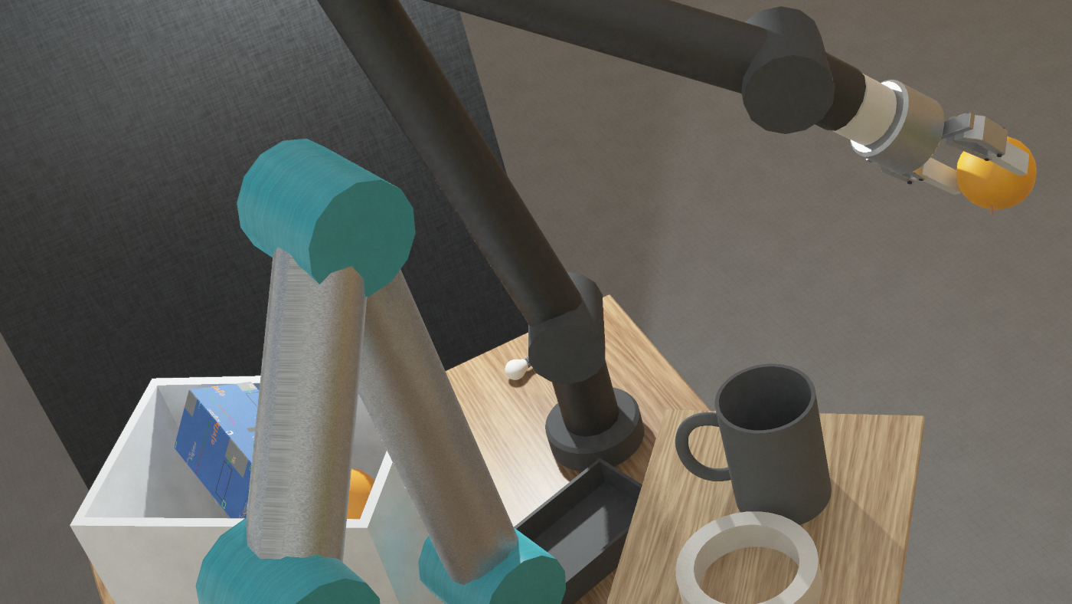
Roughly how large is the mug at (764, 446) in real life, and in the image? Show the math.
Real span ≈ 11.1 cm
Edge pixels: (681, 461), (823, 437)
Span in the image = √((823 - 681)² + (461 - 437)²) = 144 px
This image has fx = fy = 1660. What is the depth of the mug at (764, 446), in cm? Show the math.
Distance = focal length · real span / span in the image = 1660 · 11.1 / 144 = 128.0 cm
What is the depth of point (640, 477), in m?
1.733
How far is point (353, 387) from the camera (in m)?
1.158
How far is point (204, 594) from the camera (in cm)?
113.8
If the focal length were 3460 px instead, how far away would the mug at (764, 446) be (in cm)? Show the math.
Distance = focal length · real span / span in the image = 3460 · 11.1 / 144 = 266.7 cm
